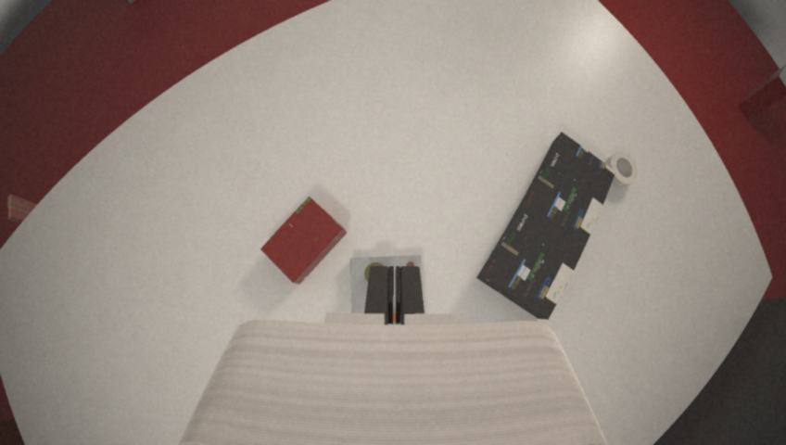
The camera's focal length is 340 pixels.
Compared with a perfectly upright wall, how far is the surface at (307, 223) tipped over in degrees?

90

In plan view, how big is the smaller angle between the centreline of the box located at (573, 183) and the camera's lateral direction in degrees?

56

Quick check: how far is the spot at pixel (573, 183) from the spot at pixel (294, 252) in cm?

37

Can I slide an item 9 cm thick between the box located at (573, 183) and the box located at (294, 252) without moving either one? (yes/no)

Yes

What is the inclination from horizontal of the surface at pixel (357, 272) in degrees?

0

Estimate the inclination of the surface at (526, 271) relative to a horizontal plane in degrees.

0

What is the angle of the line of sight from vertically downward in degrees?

13

